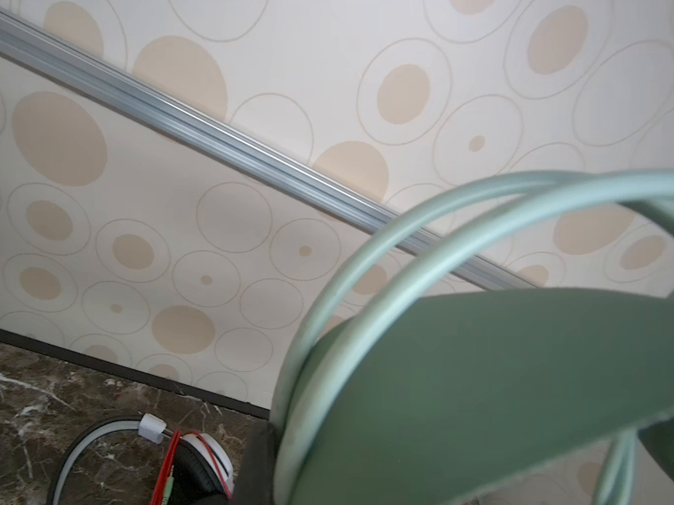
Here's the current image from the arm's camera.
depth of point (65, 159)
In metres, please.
Roughly 0.353 metres from the viewpoint.
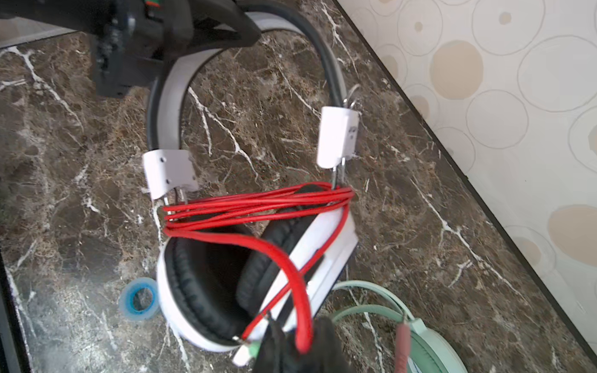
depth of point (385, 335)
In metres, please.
Roughly 0.441 metres from the viewpoint.
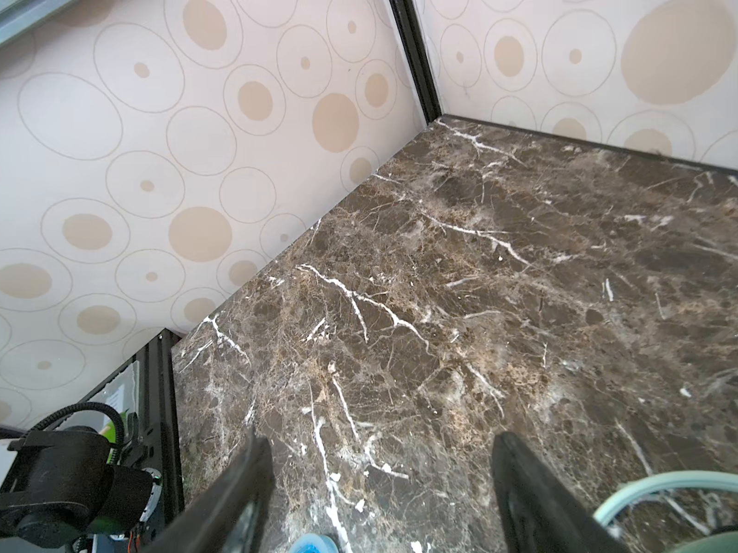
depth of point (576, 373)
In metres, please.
Roughly 0.281 metres from the viewpoint.
